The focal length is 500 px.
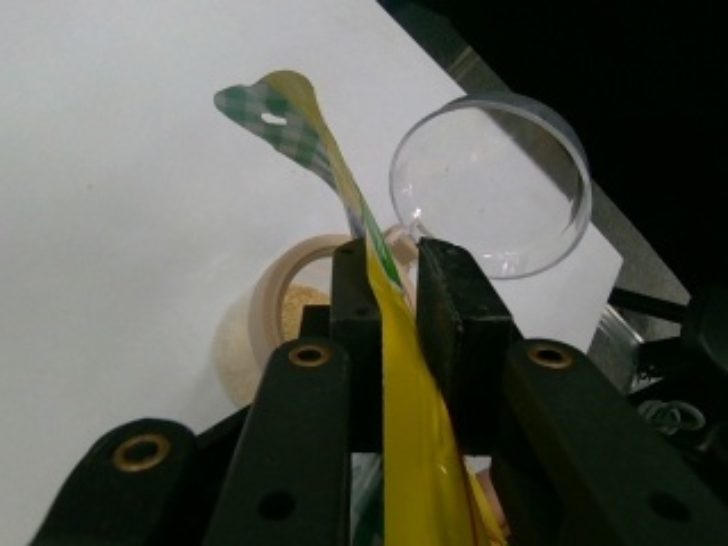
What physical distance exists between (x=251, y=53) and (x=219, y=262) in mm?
157

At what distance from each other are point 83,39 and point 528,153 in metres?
0.268

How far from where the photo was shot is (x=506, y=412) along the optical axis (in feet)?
0.257

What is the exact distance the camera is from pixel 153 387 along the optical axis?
9.98 inches

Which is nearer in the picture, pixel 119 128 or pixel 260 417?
pixel 260 417

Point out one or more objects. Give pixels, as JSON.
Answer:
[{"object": "clear plastic cup", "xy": [501, 189]}]

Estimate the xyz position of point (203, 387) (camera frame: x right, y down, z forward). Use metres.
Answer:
(-0.087, 0.062, 0.265)

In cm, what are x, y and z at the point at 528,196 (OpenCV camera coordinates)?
(6.5, -3.0, 19.8)

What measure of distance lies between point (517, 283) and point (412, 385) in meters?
0.329

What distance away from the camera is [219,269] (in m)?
0.288

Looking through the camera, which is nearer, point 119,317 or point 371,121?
point 119,317

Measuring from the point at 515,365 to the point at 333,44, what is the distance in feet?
1.193

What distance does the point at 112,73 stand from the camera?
29.0 cm

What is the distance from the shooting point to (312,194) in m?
0.331

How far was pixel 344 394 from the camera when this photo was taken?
67 millimetres

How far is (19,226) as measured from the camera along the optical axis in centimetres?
24.5

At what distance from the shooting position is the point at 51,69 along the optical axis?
0.899ft

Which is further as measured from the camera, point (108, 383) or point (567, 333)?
point (567, 333)
